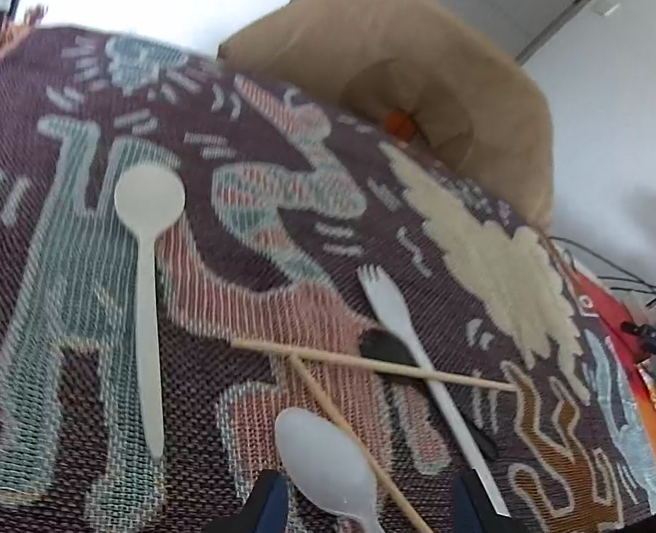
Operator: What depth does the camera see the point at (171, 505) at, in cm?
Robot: 12.5
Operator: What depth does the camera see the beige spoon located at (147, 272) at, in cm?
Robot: 17.9
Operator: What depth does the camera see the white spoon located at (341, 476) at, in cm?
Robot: 15.7
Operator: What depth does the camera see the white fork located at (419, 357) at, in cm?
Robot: 23.5
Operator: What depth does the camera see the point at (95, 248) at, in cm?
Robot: 17.9
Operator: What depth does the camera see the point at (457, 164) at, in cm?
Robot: 63.6
